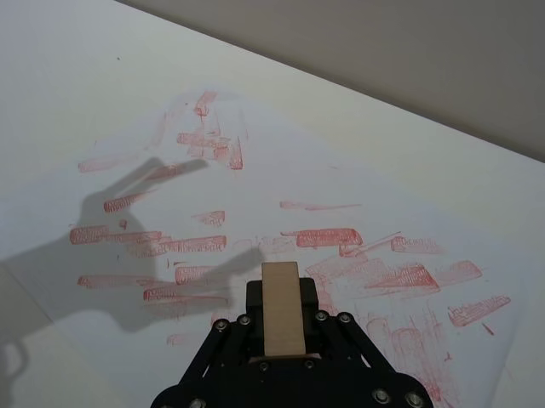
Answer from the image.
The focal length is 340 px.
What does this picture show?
A black gripper holds a light wooden block above white paper covered in smeared red marks, with a shadow falling across the left side.
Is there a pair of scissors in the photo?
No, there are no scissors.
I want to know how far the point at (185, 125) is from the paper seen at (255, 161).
About 6.9 cm.
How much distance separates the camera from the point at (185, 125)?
About 27.1 cm.
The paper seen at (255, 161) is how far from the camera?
About 25.0 cm.
